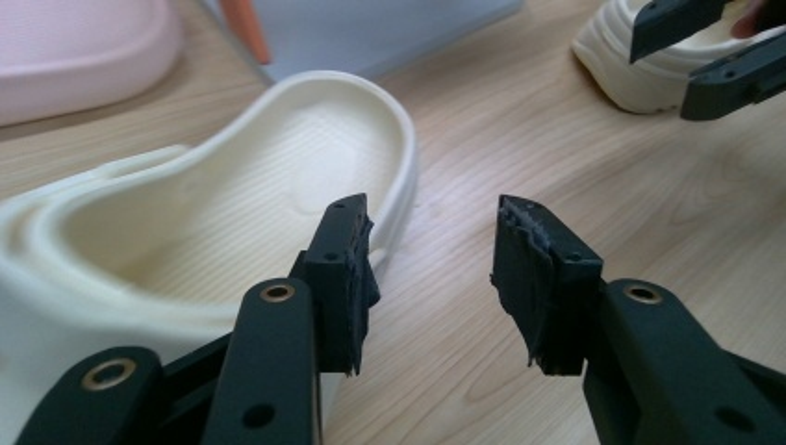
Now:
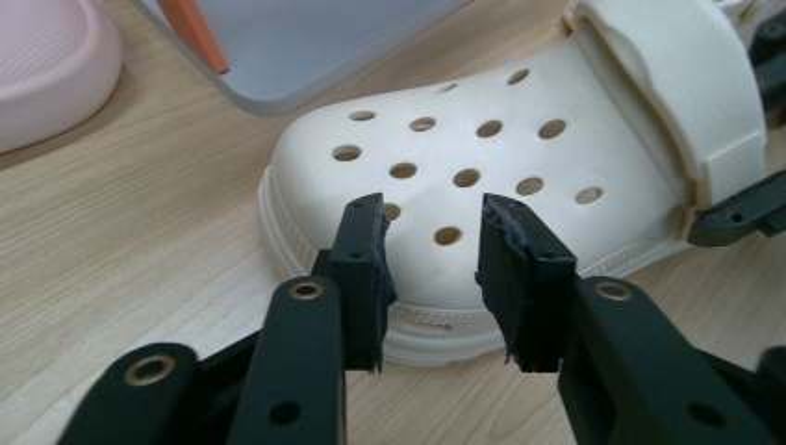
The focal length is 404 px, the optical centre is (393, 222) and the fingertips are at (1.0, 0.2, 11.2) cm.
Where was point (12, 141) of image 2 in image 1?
[80, 103]
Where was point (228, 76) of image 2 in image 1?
[270, 68]
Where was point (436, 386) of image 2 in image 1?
[423, 349]
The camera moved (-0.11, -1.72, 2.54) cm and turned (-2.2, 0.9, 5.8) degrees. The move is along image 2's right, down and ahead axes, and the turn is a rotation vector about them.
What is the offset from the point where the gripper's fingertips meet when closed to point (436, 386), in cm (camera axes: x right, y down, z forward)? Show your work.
Same point in image 1: (423, 349)
Lens distortion: small
With the camera's turn undone = (423, 349) rotated by (2.2, -0.9, -5.8) degrees = (428, 329)
Shift in y = 329 - 386 = -57 px
Pixels from centre = 329 - 222 = 107 px
Depth = (focal length * move down - pixels from centre * move ahead) / shift = (404 * (-1.72) - 107 * 2.54) / (-57) = (-694.88 - 271.78) / (-57) = -966.66 / (-57) = 17.0 cm
Right of the camera = (x - centre x) * depth / focal length = (436 - 393) * 17.0 / 404 = 1.8 cm
Down from the camera = (y - centre y) * depth / focal length = (386 - 222) * 17.0 / 404 = 6.9 cm
Offset = (right, down, depth) - fingertips = (1.8, 6.9, 17.0) - (1.0, 0.2, 11.2) = (0.8, 6.7, 5.8) cm
Between the fingers? no
